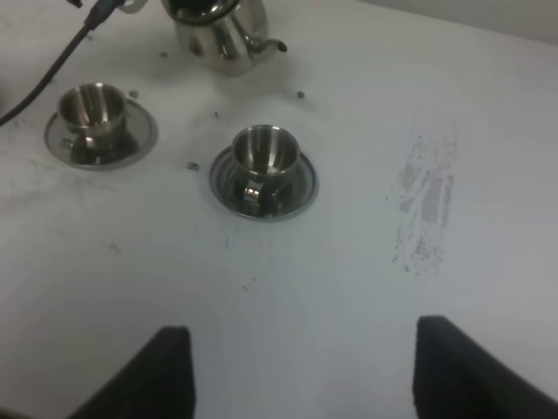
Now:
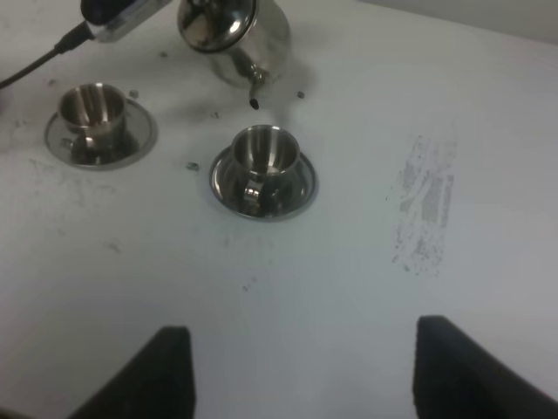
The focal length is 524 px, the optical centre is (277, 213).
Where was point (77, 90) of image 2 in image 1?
[76, 90]
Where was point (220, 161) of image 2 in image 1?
[220, 161]
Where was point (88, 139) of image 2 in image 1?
[88, 139]
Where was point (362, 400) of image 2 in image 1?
[362, 400]
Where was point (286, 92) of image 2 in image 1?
[286, 92]
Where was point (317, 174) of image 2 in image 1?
[317, 174]
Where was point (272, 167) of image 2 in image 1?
[272, 167]
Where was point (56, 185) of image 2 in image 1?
[56, 185]
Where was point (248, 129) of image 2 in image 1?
[249, 129]
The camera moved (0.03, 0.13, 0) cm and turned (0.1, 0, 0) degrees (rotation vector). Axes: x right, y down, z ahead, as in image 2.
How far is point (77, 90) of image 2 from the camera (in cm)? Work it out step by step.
Same point in image 1: (76, 90)
Lens distortion: small
Corrected for the turn = (76, 90) rotated by (-0.1, 0, 0) degrees = (76, 91)
Shift in x = 76 - 77 = -1 px, too small to triangulate
Estimated depth ≈ 47.1 cm
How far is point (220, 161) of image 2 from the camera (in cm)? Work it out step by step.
Same point in image 1: (220, 161)
Lens distortion: small
Corrected for the turn = (220, 161) rotated by (-0.1, 0, 0) degrees = (220, 162)
Shift in y = 162 - 161 = 1 px, too small to triangulate
Estimated depth ≈ 47.8 cm
